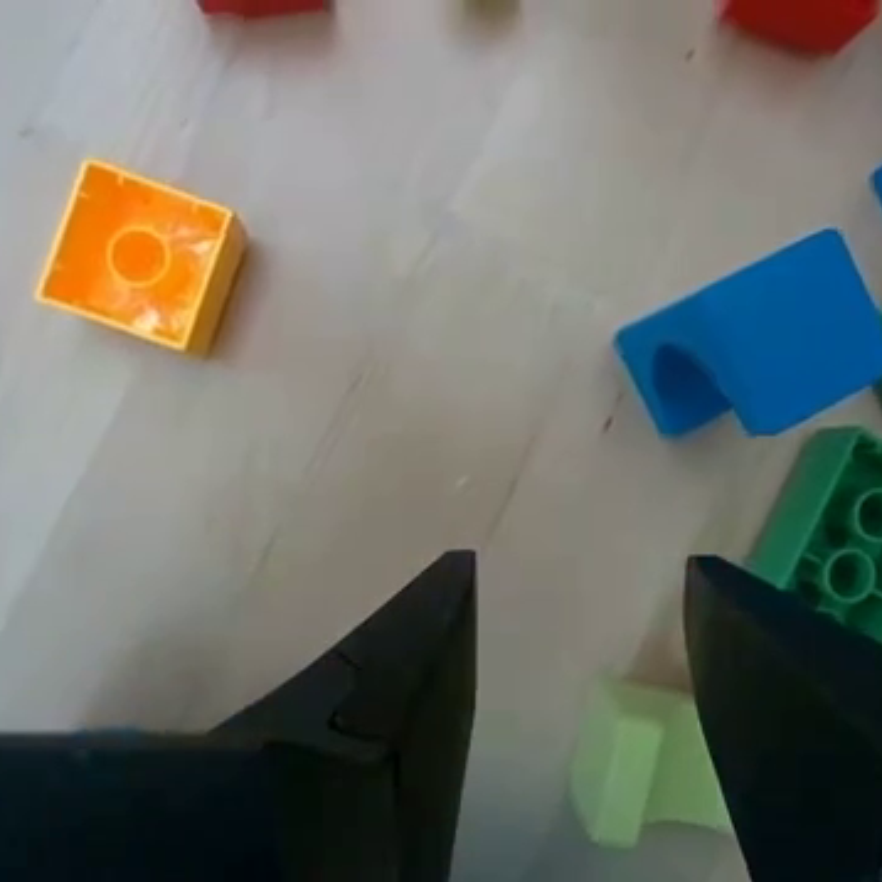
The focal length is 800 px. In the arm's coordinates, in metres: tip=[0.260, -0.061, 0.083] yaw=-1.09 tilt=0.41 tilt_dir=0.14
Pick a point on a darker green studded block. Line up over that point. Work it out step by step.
Darker green studded block: pixel (853, 516)
Spot straight below the gripper: (477, 541)
Error right in the picture ≈ 0.086 m
Error up in the picture ≈ 0.006 m
Picture right, in the arm's axes = (cos(yaw), sin(yaw)) = (cos(-1.09), sin(-1.09)) = (0.462, -0.887)
Picture up, in the arm's axes = (-sin(yaw), cos(yaw)) = (0.887, 0.462)
Move = error right · picture right + error up · picture up = 0.086 · (0.462, -0.887) + 0.006 · (0.887, 0.462) = (0.045, -0.074) m
New position = tip + move = (0.260, -0.061) + (0.045, -0.074) = (0.305, -0.135) m
Length of the move = √(0.045² + (-0.074)²) = 0.087 m
Lined up already (within 0.02 m)? 0.087 ≥ 0.02, so no
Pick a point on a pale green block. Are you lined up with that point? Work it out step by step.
Pale green block: pixel (649, 757)
Spot straight below the gripper: (477, 541)
Error right in the picture ≈ 0.034 m
Error up in the picture ≈ -0.046 m
Picture right, in the arm's axes = (cos(yaw), sin(yaw)) = (cos(-1.09), sin(-1.09)) = (0.462, -0.887)
Picture up, in the arm's axes = (-sin(yaw), cos(yaw)) = (0.887, 0.462)
Move = error right · picture right + error up · picture up = 0.034 · (0.462, -0.887) + (-0.046) · (0.887, 0.462) = (-0.025, -0.051) m
New position = tip + move = (0.260, -0.061) + (-0.025, -0.051) = (0.235, -0.112) m
Length of the move = √((-0.025)² + (-0.051)²) = 0.057 m
Lined up (within 0.02 m)? 0.057 ≥ 0.02, so no
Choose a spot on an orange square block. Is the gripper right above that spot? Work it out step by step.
Orange square block: pixel (136, 252)
Spot straight below the gripper: (477, 541)
Error right in the picture ≈ -0.076 m
Error up in the picture ≈ 0.063 m
Picture right, in the arm's axes = (cos(yaw), sin(yaw)) = (cos(-1.09), sin(-1.09)) = (0.462, -0.887)
Picture up, in the arm's axes = (-sin(yaw), cos(yaw)) = (0.887, 0.462)
Move = error right · picture right + error up · picture up = -0.076 · (0.462, -0.887) + 0.063 · (0.887, 0.462) = (0.021, 0.097) m
New position = tip + move = (0.260, -0.061) + (0.021, 0.097) = (0.281, 0.036) m
Length of the move = √(0.021² + 0.097²) = 0.099 m
Lined up (within 0.02 m)? 0.099 ≥ 0.02, so no
